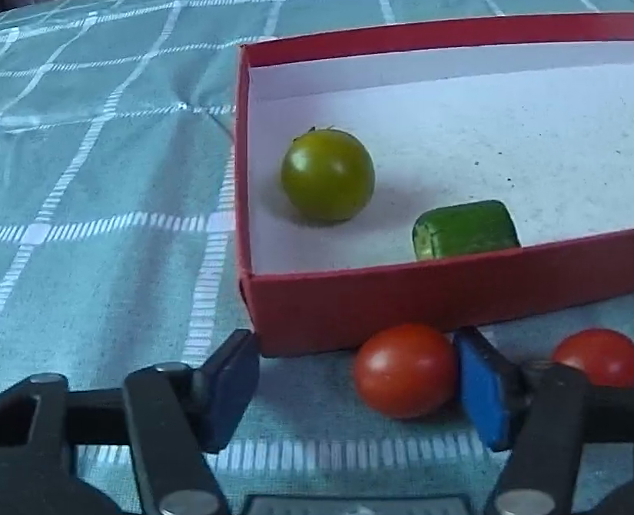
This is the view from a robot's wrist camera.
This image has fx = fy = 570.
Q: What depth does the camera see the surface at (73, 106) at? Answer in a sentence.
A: The surface at (73, 106) lies at roughly 34.0cm from the camera.
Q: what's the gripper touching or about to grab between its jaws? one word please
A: tomato
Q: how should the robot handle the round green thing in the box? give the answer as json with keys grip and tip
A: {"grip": "gentle", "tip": "close the jaws slowly around its sides so it doesn't get squashed or roll away"}
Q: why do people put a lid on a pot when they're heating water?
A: it keeps the heat in so the water boils faster.
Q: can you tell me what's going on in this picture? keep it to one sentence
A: a gripper with dark jaws is reaching around a small red tomato on a checked cloth, next to a shallow red box with a white inside that holds a green tomato and a green vegetable piece.
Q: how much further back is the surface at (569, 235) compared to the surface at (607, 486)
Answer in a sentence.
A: Subtracting the depth of the surface at (607, 486) from that of the surface at (569, 235) gives 7.7cm.
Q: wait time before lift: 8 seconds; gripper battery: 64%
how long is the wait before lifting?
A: 8 seconds
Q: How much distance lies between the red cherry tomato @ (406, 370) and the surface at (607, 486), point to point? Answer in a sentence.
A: The segment joining the red cherry tomato @ (406, 370) and the surface at (607, 486) has a length of 6.3cm.
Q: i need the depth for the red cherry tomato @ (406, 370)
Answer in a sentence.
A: From the viewpoint of this photo, the red cherry tomato @ (406, 370) is 14.4cm away.
